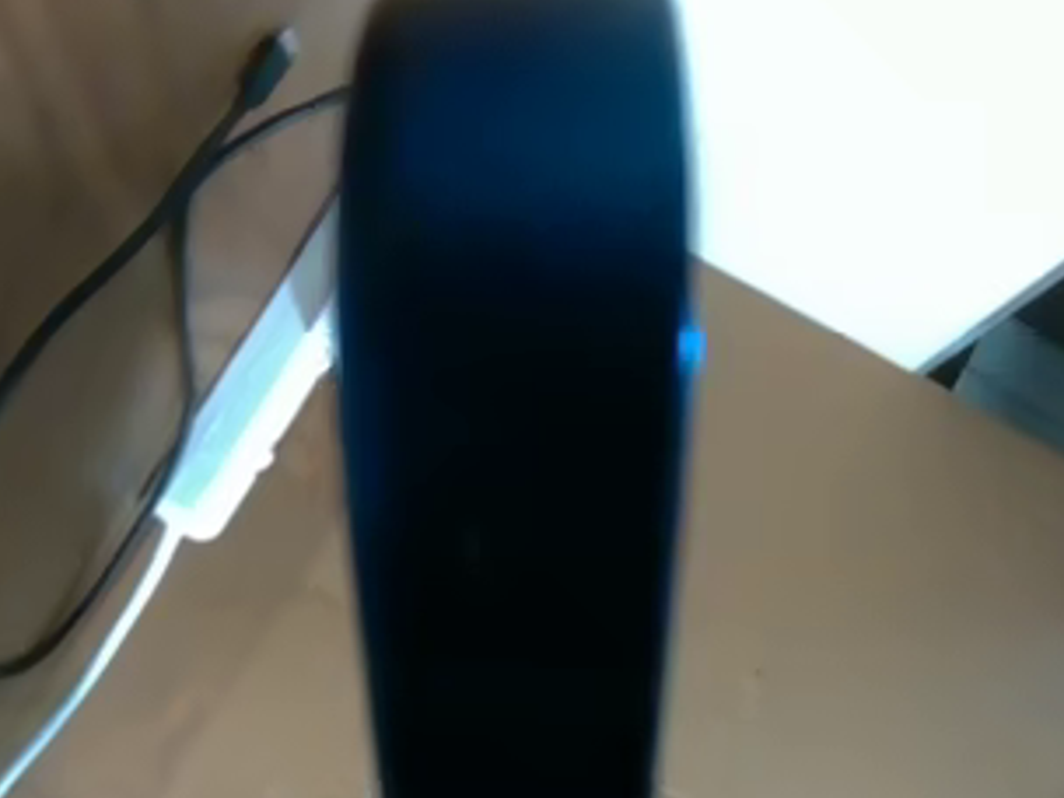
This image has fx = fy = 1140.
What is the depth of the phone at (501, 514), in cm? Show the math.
True size ~ 1.3 cm
Opposite edges: (351, 514), (677, 514)
Size in the image = 677 - 351 = 326 px
Depth = focal length * true size / size in the image = 1140 * 1.3 / 326 = 4.5 cm
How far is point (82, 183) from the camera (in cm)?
32.3
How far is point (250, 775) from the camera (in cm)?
91.7
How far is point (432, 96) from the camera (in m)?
0.04
